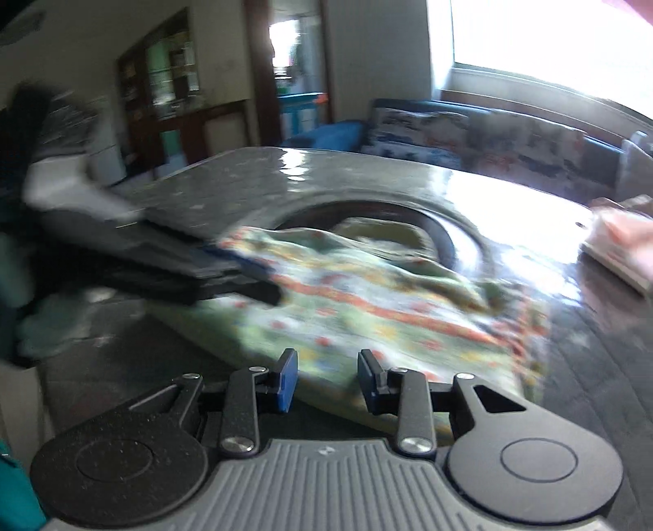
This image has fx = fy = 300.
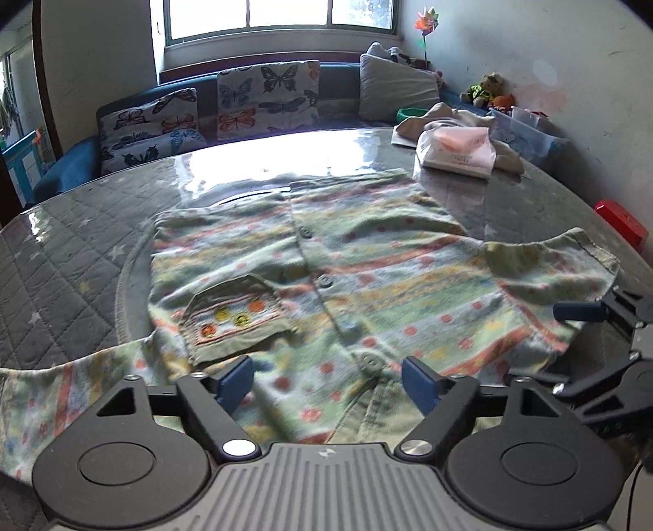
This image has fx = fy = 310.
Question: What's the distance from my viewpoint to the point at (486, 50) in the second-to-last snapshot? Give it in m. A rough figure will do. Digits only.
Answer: 1.7

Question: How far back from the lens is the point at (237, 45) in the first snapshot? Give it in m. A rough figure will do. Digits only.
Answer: 2.1

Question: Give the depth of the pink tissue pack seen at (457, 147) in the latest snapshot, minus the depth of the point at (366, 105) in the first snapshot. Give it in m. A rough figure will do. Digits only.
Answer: -1.5

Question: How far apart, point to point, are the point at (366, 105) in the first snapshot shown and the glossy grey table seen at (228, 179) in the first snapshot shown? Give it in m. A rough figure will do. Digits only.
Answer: 1.8

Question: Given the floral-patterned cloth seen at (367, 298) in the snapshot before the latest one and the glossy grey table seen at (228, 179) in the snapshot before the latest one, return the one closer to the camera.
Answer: floral-patterned cloth

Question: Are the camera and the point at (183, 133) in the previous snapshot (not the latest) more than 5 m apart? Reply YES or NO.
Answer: NO

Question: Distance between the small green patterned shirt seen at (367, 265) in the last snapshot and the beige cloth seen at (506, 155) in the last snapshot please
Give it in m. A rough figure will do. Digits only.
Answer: 0.4

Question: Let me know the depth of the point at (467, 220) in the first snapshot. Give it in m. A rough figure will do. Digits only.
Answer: 0.4

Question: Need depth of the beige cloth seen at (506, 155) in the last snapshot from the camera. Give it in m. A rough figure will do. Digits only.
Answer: 0.5

